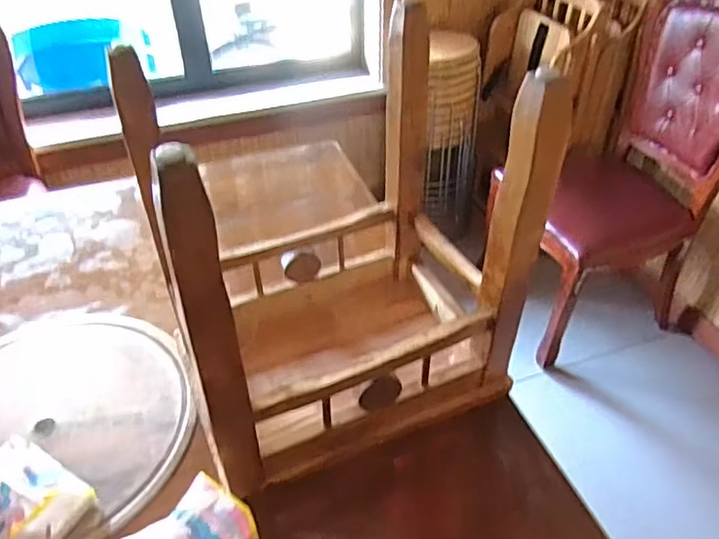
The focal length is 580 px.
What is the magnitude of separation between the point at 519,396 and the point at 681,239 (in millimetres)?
645

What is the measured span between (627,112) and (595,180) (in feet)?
0.744

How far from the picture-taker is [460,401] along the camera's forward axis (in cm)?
74.5

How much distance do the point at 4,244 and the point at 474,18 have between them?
1.659 meters

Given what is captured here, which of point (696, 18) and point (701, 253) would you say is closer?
point (696, 18)

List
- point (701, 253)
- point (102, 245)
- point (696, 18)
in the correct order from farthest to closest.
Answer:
1. point (701, 253)
2. point (696, 18)
3. point (102, 245)

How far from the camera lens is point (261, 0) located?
220.0 centimetres

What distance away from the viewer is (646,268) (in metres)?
1.830

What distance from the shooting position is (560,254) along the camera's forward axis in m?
1.559

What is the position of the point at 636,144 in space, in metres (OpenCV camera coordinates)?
(0.855, -0.386, 1.814)

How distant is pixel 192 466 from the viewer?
2.394 feet

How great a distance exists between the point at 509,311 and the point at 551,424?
1205 mm

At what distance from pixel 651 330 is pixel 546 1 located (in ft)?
3.612

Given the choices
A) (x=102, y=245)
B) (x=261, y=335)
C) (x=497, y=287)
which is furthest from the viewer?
(x=102, y=245)

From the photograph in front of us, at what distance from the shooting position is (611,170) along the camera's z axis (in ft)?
6.171

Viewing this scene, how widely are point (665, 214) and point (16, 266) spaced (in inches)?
68.24

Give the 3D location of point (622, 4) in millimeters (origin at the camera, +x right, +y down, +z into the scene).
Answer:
(811, -816, 1813)

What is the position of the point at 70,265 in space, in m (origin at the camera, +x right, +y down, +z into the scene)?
(-0.504, -0.007, 1.012)

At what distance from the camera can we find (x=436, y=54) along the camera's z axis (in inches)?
70.63

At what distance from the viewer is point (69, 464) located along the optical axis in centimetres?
72.9

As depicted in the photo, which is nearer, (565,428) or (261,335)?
(261,335)

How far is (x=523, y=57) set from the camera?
1.996 meters

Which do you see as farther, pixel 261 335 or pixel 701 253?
pixel 701 253
